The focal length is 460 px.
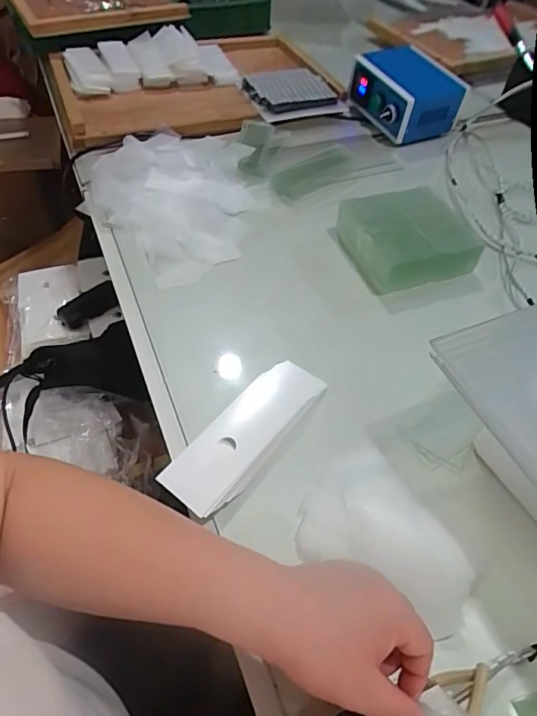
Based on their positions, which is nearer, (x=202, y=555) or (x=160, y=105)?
(x=202, y=555)

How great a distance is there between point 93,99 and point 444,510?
2.630 ft

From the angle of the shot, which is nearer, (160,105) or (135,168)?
(135,168)

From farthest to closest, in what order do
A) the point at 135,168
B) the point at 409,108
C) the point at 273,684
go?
the point at 409,108
the point at 135,168
the point at 273,684

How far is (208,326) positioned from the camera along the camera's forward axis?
52.6 cm

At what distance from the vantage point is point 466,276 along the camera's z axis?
1.964ft

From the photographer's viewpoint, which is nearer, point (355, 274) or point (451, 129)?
point (355, 274)

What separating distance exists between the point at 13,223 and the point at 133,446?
1.035 meters

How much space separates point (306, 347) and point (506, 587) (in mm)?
303

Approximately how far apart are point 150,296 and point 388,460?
0.328 metres

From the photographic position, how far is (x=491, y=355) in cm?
37.3

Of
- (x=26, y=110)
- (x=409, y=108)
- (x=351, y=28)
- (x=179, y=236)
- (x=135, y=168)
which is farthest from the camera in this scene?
(x=26, y=110)

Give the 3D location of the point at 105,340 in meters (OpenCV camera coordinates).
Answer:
(-0.256, -0.028, 0.726)

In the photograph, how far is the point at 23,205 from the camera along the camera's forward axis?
1308mm

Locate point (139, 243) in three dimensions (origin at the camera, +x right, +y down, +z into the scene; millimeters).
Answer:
(-169, -150, 611)

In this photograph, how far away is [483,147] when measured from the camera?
2.652 ft

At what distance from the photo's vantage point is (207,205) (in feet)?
2.092

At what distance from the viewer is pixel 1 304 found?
35.12 inches

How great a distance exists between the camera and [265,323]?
1.766ft

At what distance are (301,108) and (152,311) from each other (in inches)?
19.01

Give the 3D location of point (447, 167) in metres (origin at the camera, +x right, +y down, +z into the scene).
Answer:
(0.293, -0.313, 0.761)

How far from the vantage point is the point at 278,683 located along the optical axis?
1.093 feet

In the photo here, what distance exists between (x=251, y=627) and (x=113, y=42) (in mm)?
996
